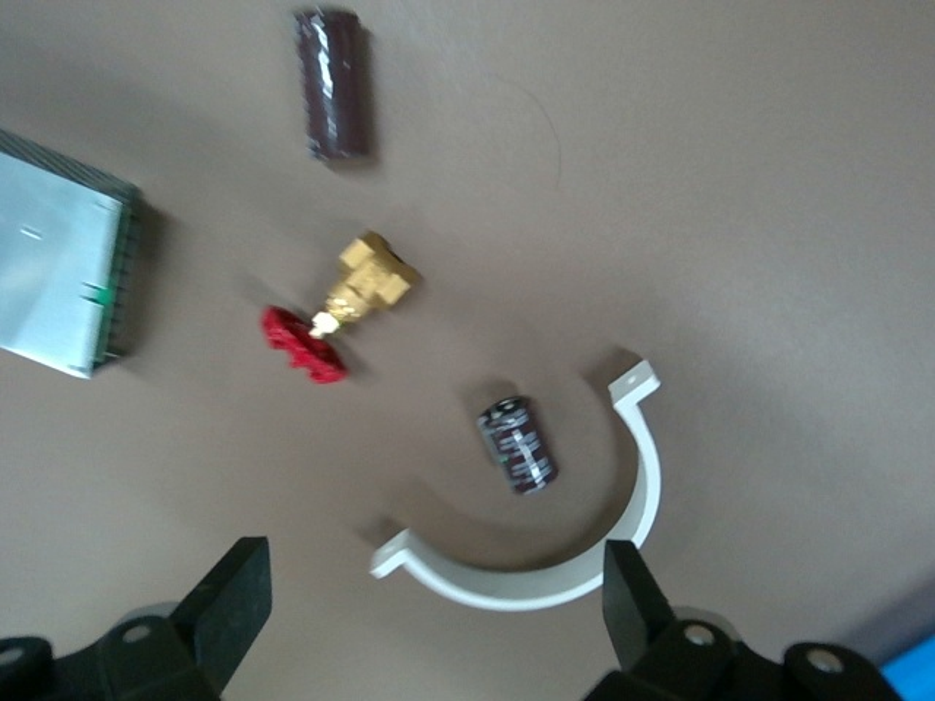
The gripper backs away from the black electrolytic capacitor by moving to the left.
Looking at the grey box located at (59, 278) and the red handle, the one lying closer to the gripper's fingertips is the red handle.
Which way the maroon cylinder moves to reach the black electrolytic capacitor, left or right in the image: right.
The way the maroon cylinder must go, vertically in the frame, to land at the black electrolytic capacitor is down.
